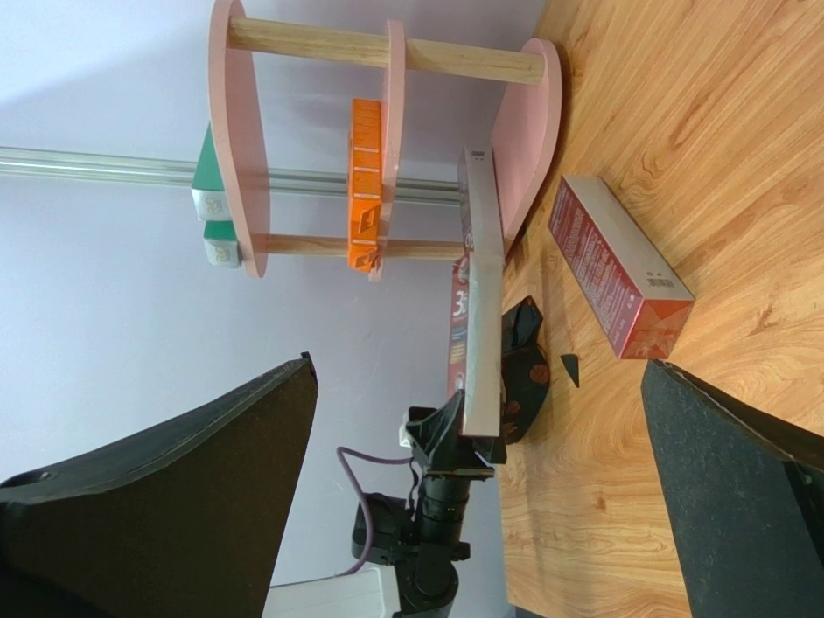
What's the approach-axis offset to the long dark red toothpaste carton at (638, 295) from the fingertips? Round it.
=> ~17 centimeters
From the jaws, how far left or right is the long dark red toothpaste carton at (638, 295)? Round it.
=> right 11 centimeters
